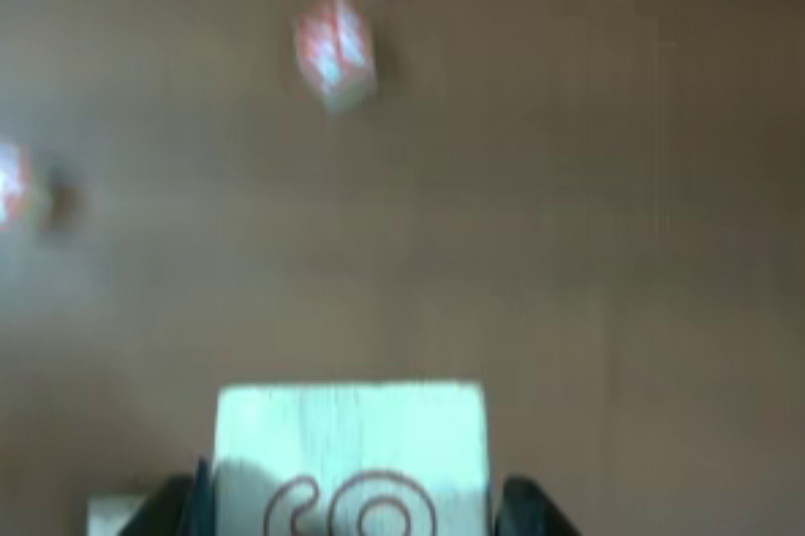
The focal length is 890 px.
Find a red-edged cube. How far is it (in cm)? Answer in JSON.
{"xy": [338, 58], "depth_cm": 44.8}
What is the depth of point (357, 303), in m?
0.45
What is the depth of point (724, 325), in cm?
42.7
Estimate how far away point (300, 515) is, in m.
0.09
